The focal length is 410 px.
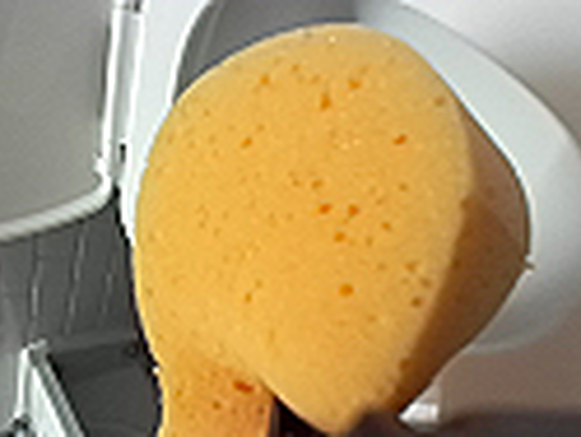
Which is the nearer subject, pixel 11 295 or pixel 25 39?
pixel 25 39

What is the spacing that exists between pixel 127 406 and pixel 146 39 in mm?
925

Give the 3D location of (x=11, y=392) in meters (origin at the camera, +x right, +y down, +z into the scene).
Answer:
(-0.648, 0.407, 0.871)

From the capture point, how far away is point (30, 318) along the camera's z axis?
0.807 meters

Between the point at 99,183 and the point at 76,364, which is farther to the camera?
the point at 76,364

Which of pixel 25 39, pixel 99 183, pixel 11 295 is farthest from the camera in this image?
pixel 11 295

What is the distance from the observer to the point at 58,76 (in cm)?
36.4

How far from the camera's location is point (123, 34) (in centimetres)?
36.4

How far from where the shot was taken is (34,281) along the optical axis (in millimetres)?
772

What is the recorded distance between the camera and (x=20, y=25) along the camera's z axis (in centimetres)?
33.2

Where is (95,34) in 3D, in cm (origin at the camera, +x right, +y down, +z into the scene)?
(-18.5, -17.4, 36.7)

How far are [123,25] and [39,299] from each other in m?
0.676

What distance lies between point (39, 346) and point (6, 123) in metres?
0.694

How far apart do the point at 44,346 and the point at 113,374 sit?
0.745ft

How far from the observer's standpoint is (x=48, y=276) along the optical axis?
787 millimetres

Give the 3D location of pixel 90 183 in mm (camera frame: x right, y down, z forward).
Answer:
(-216, -38, 419)

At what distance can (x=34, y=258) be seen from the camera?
0.747 metres

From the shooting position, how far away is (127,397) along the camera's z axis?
38.99 inches

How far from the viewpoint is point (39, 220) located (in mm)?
397

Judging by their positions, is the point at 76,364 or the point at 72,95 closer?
the point at 72,95

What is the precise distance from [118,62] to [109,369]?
2.961 ft

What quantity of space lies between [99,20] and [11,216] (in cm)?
21.2

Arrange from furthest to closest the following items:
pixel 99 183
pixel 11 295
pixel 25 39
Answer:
pixel 11 295 > pixel 99 183 > pixel 25 39
